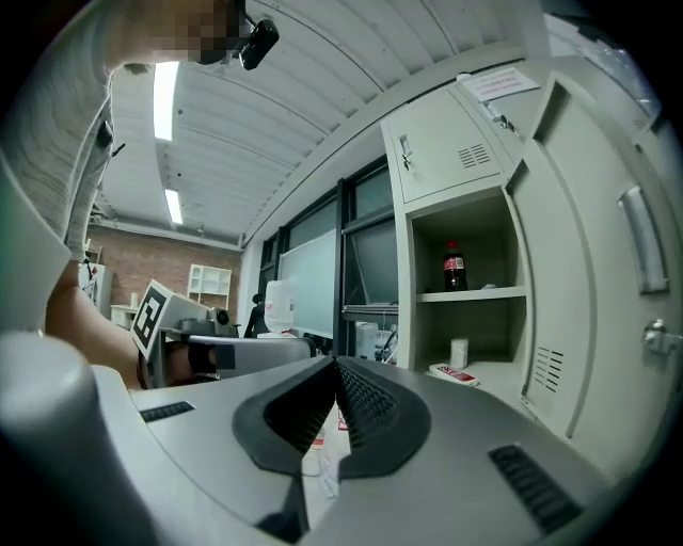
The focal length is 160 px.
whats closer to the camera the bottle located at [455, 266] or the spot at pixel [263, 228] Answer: The bottle located at [455, 266] is closer to the camera.
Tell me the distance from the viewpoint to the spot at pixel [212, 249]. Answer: That's 3.47 meters.
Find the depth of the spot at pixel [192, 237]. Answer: Around 3.00 meters.
